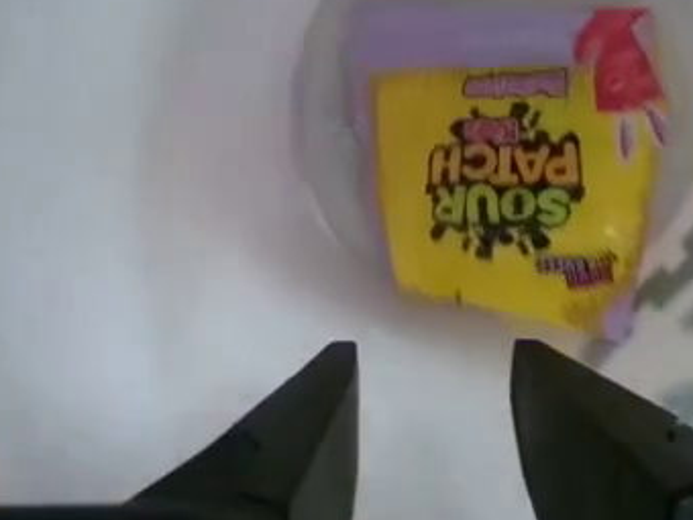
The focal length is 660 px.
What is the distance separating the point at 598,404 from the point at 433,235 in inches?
3.54

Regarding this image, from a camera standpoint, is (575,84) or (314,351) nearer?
(575,84)

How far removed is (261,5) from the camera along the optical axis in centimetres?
16.9

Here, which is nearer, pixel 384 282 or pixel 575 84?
pixel 575 84

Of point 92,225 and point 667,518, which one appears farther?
point 92,225

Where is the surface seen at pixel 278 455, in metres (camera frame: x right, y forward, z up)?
(-0.007, 0.067, -0.020)

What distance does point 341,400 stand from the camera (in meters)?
0.084

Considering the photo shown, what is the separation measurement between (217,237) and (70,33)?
0.219 feet

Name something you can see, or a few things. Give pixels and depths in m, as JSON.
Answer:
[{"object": "yellow crinkled foil-like candy packet", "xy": [512, 194], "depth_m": 0.158}, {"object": "round white plastic bucket", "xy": [86, 194], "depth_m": 0.196}]

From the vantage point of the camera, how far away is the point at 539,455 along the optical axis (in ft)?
0.299

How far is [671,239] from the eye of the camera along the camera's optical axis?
0.178 m

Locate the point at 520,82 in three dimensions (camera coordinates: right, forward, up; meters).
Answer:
(0.041, 0.154, 0.042)

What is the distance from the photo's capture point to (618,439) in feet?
0.227

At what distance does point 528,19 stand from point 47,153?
0.137 metres

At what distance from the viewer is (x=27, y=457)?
23.8 centimetres

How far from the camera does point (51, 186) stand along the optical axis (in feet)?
0.644

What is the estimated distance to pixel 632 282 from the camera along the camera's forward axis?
0.162 m

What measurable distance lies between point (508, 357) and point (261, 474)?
5.85 inches
